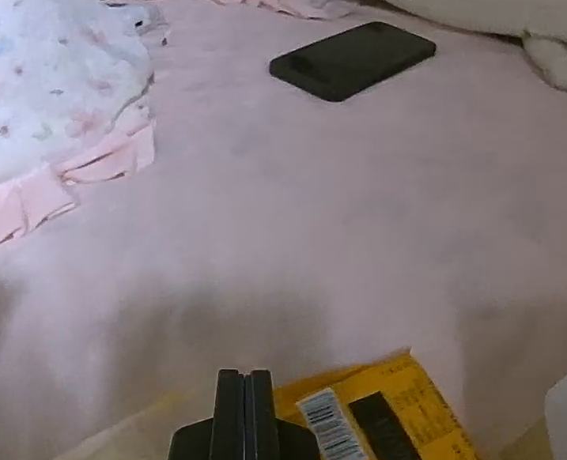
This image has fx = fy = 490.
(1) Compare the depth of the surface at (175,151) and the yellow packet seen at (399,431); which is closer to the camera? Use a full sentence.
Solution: In the comparison between the surface at (175,151) and the yellow packet seen at (399,431), the closer to the camera is the yellow packet seen at (399,431).
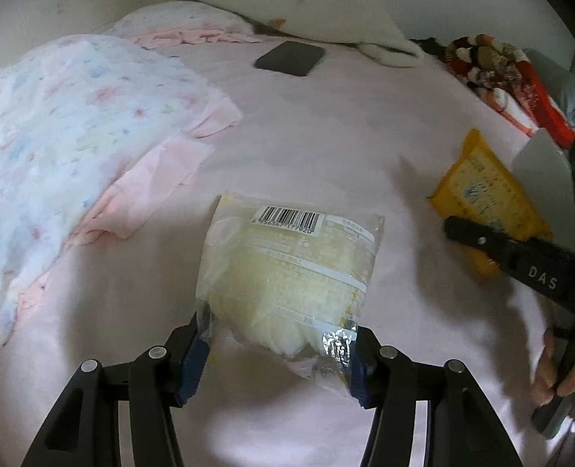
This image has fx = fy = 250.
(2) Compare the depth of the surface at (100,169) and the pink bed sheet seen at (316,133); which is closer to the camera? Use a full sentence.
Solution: In the comparison between the surface at (100,169) and the pink bed sheet seen at (316,133), the closer to the camera is the surface at (100,169).
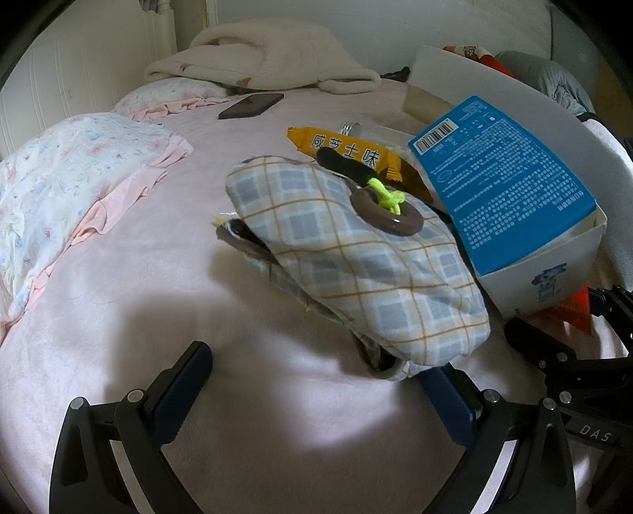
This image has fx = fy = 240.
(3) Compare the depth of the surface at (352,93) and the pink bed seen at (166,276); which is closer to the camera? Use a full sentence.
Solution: In the comparison between the surface at (352,93) and the pink bed seen at (166,276), the closer to the camera is the pink bed seen at (166,276).
